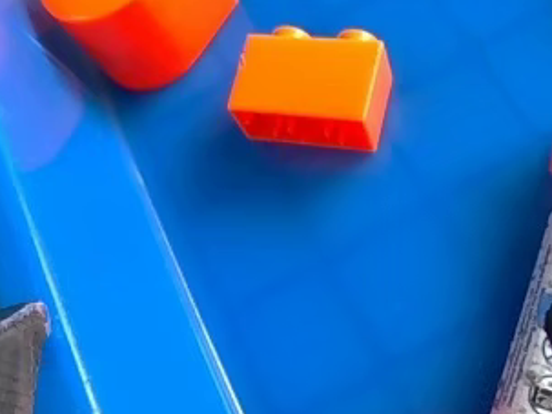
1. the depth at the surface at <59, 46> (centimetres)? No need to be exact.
18 centimeters.
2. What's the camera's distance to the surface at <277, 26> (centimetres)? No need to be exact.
19 centimeters.
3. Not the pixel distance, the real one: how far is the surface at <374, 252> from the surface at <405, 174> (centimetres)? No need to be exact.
2 centimeters.
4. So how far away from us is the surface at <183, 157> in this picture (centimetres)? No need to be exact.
18 centimeters.
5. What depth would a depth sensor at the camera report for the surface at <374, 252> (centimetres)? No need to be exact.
16 centimeters.
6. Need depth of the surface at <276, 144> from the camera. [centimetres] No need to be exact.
18 centimeters.
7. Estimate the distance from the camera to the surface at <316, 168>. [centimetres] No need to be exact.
17 centimeters.
